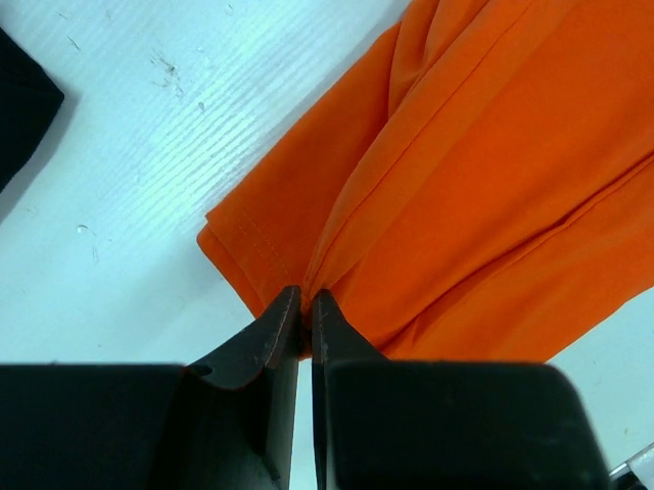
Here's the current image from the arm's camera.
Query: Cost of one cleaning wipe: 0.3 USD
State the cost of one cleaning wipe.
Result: 0.3 USD
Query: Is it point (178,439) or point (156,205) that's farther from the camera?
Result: point (156,205)
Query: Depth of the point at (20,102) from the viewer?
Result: roughly 172 mm
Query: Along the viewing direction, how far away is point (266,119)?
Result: roughly 205 mm
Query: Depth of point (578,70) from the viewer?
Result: roughly 207 mm
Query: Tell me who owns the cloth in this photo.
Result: I can't tell who owns the cloth from the photo.
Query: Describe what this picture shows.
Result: A black two-fingered gripper is at an orange cloth lying on a scuffed white surface, with part of a black item at the left edge.
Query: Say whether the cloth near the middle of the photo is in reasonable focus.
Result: Yes, the cloth is reasonably sharp, with its folds and seams visible.
